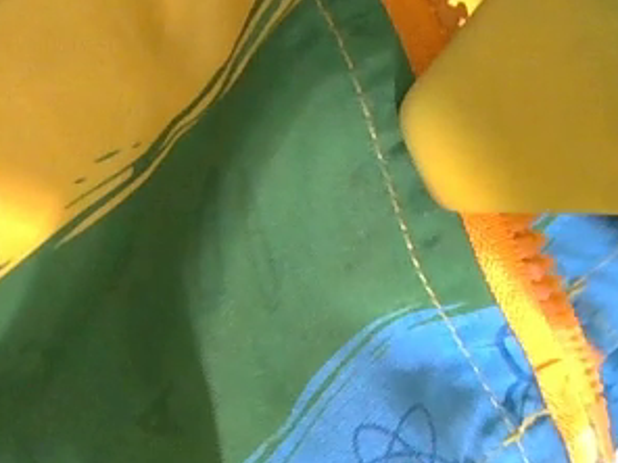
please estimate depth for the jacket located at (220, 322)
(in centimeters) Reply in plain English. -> 10.9 centimeters.
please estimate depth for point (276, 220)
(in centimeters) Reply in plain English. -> 10.7 centimeters.
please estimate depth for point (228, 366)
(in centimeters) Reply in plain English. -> 10.9 centimeters.
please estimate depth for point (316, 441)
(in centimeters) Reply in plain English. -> 10.6 centimeters.
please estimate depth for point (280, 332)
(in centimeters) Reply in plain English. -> 10.7 centimeters.
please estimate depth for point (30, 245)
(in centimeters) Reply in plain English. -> 12.9 centimeters.
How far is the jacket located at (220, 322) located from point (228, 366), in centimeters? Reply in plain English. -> approx 0.6 centimeters
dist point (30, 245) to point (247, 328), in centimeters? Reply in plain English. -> 4.1 centimeters
